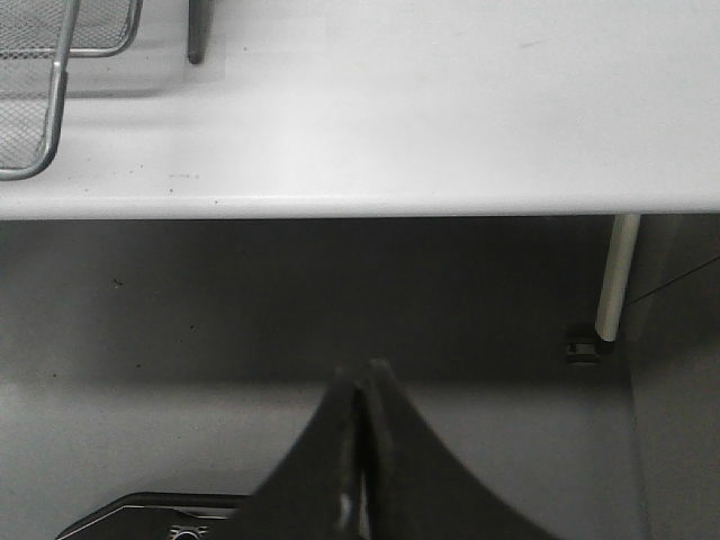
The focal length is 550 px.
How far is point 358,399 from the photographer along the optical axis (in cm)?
9.4

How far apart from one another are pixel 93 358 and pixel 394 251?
64.2 centimetres

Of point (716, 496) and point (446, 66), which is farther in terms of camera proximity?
point (716, 496)

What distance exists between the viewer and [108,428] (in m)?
1.080

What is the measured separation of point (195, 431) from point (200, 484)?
9.5cm

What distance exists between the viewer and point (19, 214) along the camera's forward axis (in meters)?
0.387

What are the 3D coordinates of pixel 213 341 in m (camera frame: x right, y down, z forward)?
(-0.287, 0.169, 1.112)

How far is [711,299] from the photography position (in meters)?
0.653

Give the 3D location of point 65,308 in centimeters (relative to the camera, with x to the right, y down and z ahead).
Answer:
(-60.1, 10.7, 115.5)

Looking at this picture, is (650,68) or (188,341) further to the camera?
(188,341)

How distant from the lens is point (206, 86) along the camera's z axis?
1.330ft

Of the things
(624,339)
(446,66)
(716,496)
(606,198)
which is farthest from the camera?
(624,339)

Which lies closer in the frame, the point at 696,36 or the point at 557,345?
the point at 696,36

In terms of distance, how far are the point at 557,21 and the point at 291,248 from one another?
804 millimetres

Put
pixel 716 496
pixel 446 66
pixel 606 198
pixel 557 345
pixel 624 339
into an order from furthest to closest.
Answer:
pixel 557 345, pixel 624 339, pixel 716 496, pixel 446 66, pixel 606 198

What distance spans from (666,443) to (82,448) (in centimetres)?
101.5

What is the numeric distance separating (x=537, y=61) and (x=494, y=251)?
744 millimetres

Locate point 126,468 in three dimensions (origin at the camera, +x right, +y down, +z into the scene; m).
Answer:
(-0.433, 0.399, 1.054)

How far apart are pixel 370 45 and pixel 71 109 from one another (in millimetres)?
222

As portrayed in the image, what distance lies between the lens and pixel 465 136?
38.5 cm

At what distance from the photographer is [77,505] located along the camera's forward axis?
1.039 metres

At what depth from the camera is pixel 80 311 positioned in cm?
115.1

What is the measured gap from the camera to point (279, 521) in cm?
6.3
